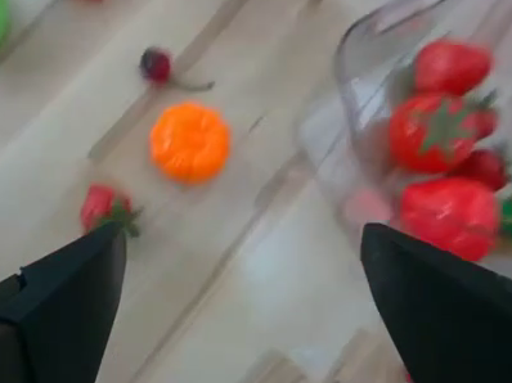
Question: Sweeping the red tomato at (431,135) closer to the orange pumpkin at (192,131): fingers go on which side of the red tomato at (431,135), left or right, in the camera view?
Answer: Right.

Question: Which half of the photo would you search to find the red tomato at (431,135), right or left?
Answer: Right.

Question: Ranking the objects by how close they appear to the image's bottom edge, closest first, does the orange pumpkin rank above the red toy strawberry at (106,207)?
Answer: No.

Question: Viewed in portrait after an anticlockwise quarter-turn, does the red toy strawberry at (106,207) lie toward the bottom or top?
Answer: Bottom.

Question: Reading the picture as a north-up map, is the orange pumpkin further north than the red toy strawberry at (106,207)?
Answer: Yes.

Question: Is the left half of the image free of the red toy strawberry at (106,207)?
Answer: No.

